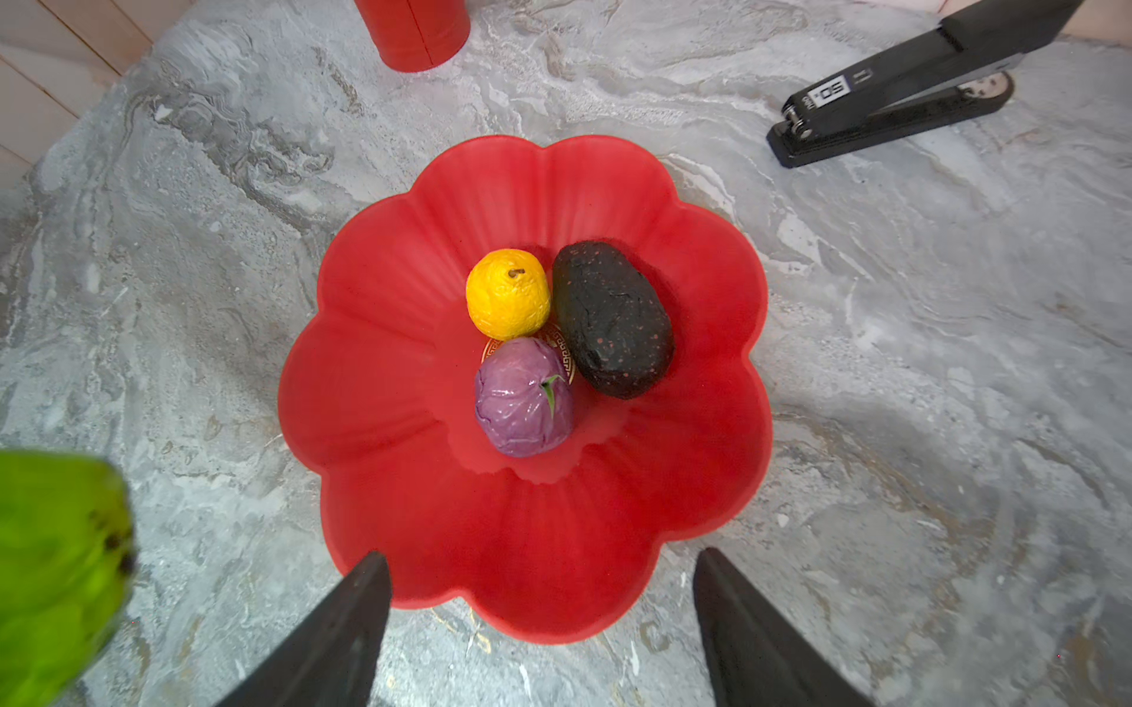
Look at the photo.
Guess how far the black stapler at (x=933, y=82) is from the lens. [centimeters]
23.5 centimeters
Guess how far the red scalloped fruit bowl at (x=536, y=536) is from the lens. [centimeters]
19.8 centimeters
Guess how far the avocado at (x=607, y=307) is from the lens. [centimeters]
19.6 centimeters
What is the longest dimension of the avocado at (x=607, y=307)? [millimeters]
85 millimeters
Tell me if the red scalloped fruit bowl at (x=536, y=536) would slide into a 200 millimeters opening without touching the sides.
Nope
